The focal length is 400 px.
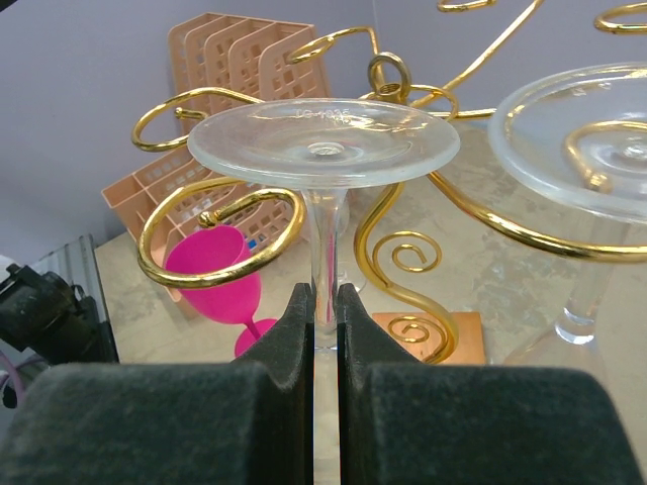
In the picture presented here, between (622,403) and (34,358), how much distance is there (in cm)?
69.6

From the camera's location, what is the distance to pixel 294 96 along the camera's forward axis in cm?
50.4

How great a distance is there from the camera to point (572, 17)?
52.8 cm

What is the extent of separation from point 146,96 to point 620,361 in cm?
79.8

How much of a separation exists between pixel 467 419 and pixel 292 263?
0.563 m

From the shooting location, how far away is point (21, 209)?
701 millimetres

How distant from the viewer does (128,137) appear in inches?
28.82

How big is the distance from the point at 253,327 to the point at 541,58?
57.5cm

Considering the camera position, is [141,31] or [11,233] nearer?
[141,31]

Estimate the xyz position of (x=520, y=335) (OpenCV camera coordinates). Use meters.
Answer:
(0.205, 0.095, 0.426)

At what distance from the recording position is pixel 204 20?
683 mm

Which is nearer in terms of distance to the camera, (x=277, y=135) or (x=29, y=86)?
(x=277, y=135)

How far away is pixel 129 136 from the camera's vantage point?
2.405 ft

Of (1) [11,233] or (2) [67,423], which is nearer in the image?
(2) [67,423]

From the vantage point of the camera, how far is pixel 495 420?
32mm

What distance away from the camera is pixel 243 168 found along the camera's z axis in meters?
0.090

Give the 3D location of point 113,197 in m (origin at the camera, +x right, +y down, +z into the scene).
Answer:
(-0.391, -0.091, 0.711)

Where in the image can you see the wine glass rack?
(217, 216)
